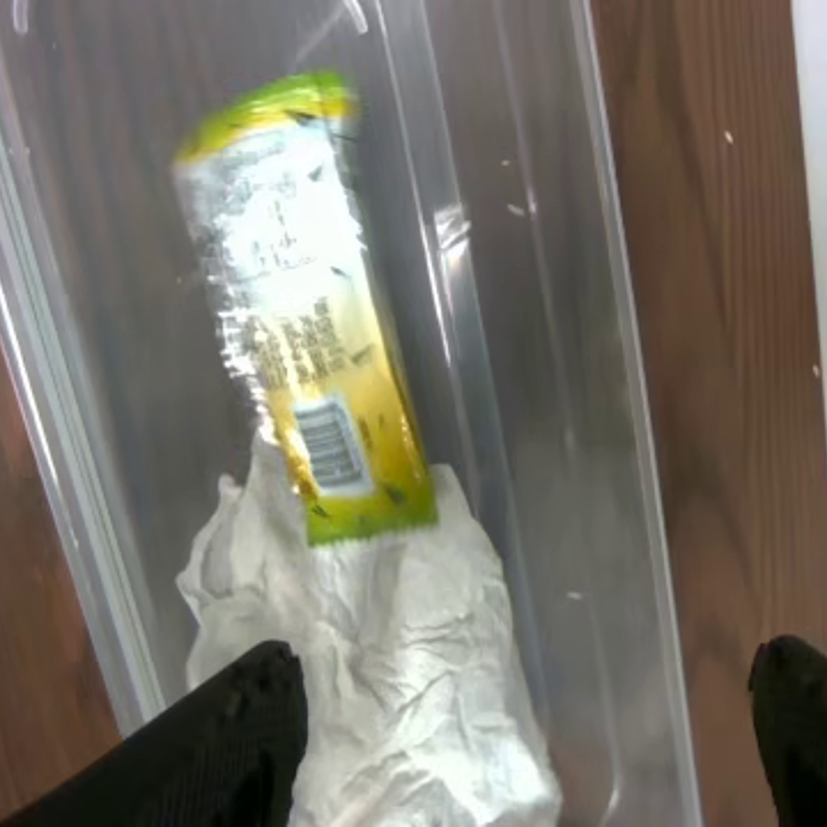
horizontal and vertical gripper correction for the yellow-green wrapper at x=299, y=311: Left: 6.0 centimeters; up: 0.8 centimeters.
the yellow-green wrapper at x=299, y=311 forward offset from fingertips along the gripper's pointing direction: 12.5 centimeters.
